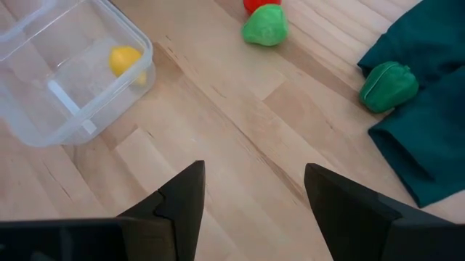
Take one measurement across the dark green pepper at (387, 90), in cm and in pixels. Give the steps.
Actual size ≈ 4.7 cm
Edge pixels: (376, 67), (395, 105)
Size in pixels = √((395 − 376)² + (105 − 67)²) = 42 px
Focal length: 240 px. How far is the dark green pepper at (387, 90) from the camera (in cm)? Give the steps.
Depth = focal length × actual size / size in pixels = 240 × 4.7 / 42 = 26.9 cm
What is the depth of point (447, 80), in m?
0.253
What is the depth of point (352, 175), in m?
0.265
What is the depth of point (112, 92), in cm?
25.1
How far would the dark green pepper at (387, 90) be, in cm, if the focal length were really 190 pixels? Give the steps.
Depth = focal length × actual size / size in pixels = 190 × 4.7 / 42 = 21.3 cm
